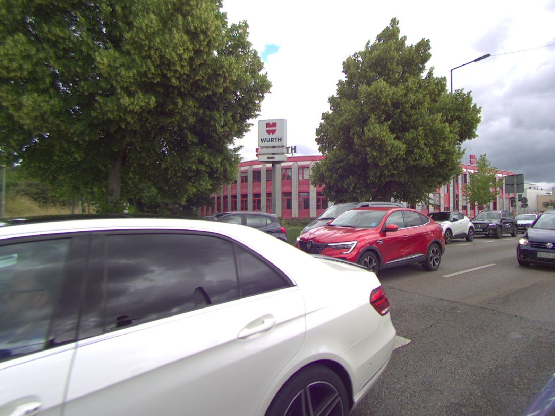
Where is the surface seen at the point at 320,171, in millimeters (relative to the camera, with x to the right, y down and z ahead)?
(2571, -2087, 20379)

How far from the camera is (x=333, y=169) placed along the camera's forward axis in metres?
19.4

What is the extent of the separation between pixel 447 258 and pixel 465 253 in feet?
4.96

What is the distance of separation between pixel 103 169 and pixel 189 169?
9.69ft

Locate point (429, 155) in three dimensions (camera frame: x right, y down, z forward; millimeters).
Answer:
(7480, -2463, 16610)

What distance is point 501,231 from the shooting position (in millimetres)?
19567

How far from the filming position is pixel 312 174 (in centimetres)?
2085

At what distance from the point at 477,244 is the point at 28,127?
16.2 metres

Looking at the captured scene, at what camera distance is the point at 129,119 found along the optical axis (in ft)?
30.0

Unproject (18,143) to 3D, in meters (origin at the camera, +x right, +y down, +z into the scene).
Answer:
(-7.82, -1.89, 10.63)

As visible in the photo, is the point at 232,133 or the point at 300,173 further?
the point at 300,173

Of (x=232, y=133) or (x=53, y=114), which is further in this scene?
(x=232, y=133)

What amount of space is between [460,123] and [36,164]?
19.7m

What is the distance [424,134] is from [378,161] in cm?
283

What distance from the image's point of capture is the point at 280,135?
88.0 ft

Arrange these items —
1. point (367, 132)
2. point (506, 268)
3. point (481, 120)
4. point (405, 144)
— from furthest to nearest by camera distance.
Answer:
point (481, 120), point (367, 132), point (405, 144), point (506, 268)

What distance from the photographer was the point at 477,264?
9103mm

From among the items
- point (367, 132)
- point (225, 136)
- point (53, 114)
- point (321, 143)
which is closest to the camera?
point (53, 114)

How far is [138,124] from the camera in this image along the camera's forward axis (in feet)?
30.8

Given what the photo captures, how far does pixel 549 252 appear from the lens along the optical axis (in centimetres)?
829

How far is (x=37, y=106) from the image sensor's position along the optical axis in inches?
347

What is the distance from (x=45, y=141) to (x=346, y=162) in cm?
1343

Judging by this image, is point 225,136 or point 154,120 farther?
point 225,136
